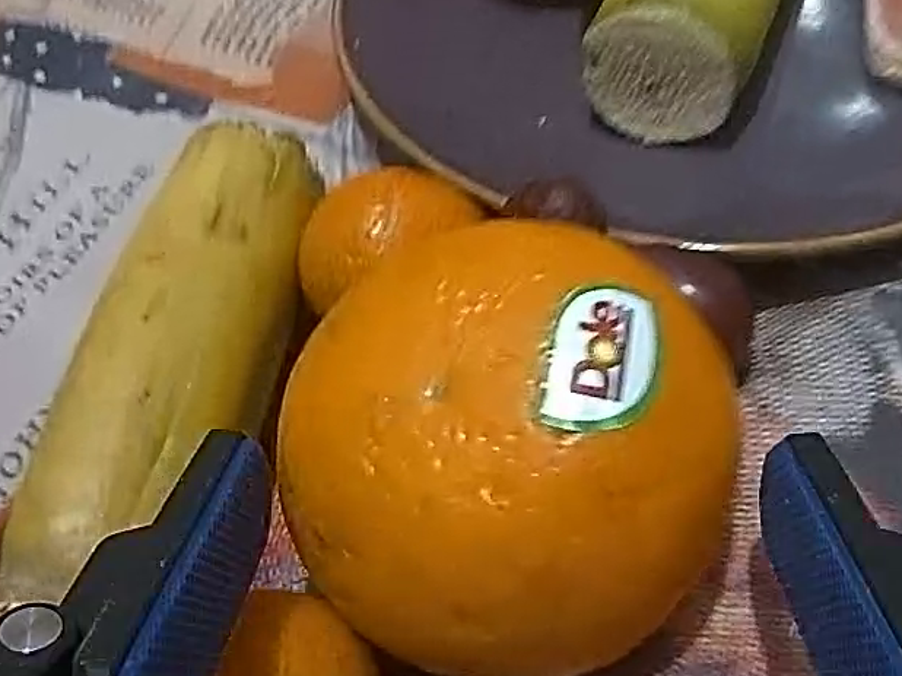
Guess how far the dark plate is from the lens.
A) 0.11 m B) 0.43 m C) 0.22 m D) 0.85 m
C
Looking at the picture, what's the actual width of the big stickered orange at <507, 431>?
A) 0.10 m B) 0.06 m C) 0.04 m D) 0.02 m
B
Could you estimate how far the big stickered orange at <507, 431> is from the camera?
A) 0.15 m B) 0.10 m
B
